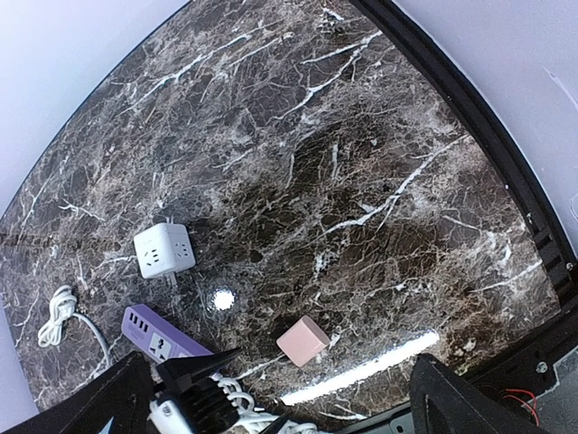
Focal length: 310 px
**If the gripper and the white cube socket were listed in the camera's left-to-right order, would the white cube socket come first?
[A] yes [B] no**
[A]

**Scanning the photo from its left edge to its right, does the centre come before or after the white cube socket?
[A] before [B] after**
[B]

**Would turning the camera to the left make the purple power strip drift toward the edge of the frame?
[A] no [B] yes**
[A]

